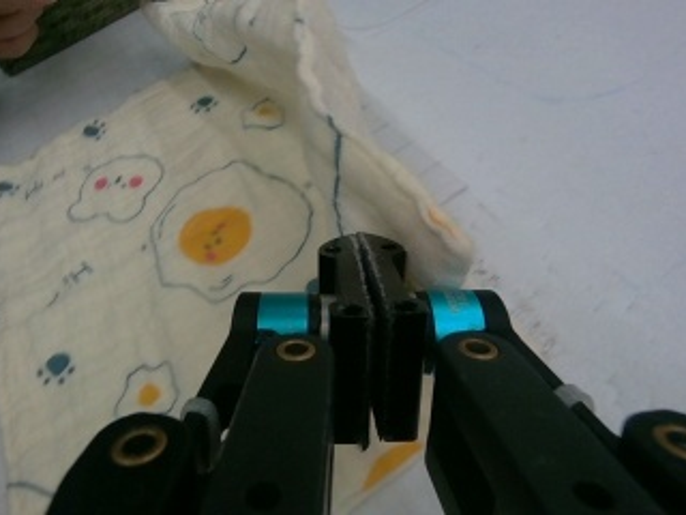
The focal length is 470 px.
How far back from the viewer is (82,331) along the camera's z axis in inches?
7.94

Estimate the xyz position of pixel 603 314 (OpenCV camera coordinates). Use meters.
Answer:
(0.088, 0.019, 0.165)

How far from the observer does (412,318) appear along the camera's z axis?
0.080m

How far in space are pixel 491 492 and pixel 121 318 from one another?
0.185 m

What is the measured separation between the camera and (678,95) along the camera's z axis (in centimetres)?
21.2

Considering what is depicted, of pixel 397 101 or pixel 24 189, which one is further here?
pixel 24 189

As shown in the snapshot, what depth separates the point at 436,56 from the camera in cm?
26.0

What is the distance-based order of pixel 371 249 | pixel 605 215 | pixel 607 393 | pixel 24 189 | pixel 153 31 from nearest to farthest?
pixel 371 249 < pixel 607 393 < pixel 605 215 < pixel 24 189 < pixel 153 31

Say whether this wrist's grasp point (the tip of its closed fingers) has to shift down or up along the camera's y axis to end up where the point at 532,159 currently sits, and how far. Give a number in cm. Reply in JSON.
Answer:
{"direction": "up", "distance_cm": 4.9}

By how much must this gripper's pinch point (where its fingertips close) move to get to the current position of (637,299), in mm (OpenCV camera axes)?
(100, 8, 53)

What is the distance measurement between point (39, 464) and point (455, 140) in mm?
222

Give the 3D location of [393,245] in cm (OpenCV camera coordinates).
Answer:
(1.2, -0.3, 11.1)

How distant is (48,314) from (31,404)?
0.146 feet

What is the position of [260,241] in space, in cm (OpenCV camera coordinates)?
(-3.8, -0.7, 21.1)

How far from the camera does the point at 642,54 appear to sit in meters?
0.230

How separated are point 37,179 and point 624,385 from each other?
314 millimetres

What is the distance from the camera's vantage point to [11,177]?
28.1 centimetres

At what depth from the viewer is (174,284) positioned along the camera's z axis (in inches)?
8.14

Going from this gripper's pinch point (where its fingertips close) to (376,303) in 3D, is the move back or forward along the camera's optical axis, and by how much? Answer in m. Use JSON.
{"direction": "back", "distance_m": 0.023}

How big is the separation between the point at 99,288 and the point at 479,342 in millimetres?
196

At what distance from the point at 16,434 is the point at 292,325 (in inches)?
6.55

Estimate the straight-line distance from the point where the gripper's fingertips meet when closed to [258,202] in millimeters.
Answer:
125

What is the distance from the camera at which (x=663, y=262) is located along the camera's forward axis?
0.562 ft

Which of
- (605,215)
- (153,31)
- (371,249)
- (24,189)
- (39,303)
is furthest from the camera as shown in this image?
(153,31)

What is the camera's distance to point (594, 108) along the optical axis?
0.217m

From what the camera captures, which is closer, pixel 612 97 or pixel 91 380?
pixel 91 380

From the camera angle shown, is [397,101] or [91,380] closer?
[91,380]
